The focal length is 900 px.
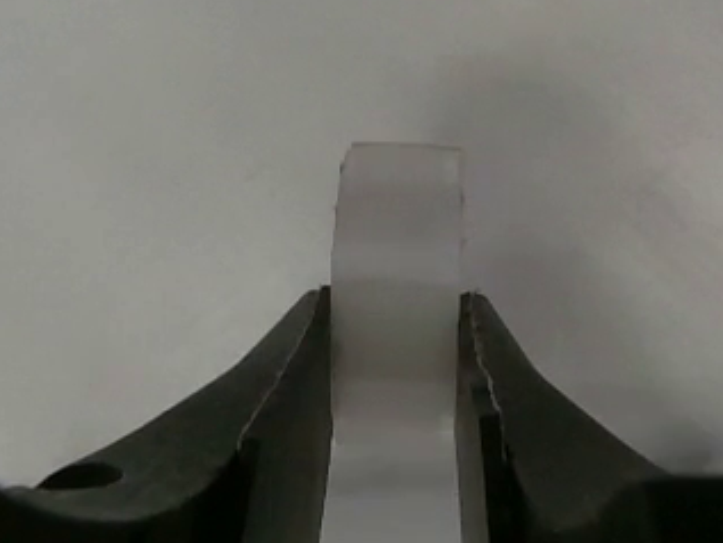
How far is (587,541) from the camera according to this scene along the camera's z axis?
0.146 ft

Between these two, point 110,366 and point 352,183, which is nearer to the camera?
point 352,183

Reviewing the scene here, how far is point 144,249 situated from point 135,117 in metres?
0.033

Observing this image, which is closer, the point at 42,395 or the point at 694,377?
the point at 694,377

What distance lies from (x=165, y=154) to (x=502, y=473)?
0.535 feet

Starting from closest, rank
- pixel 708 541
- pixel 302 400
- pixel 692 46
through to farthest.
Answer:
1. pixel 708 541
2. pixel 302 400
3. pixel 692 46

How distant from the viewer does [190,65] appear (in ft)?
0.713

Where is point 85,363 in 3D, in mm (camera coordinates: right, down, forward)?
(-70, 23, 236)

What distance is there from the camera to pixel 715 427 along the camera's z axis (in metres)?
0.207

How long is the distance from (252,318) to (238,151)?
0.041 metres

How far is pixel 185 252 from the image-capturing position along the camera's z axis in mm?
226

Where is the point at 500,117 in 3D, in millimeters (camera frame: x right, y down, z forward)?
(33, -36, 205)

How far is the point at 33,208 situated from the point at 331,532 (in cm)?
11.1

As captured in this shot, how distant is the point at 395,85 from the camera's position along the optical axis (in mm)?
209

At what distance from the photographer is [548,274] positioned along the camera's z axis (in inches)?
8.25

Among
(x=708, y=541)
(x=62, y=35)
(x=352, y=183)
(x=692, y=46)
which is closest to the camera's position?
(x=708, y=541)

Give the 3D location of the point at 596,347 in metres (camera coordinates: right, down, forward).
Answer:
(0.056, 0.018, 0.210)

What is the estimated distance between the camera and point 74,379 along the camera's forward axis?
23.7cm

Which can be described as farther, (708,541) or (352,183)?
(352,183)

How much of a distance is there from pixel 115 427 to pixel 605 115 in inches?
5.75

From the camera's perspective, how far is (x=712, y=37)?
19.3cm

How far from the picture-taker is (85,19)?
8.67 inches
